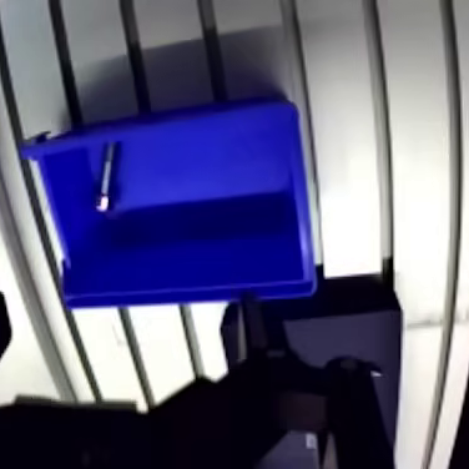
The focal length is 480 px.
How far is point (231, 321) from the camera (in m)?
0.325
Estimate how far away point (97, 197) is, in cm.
32.1
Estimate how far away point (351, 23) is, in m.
0.256
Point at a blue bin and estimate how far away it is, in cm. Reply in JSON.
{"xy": [197, 238], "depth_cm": 31.4}
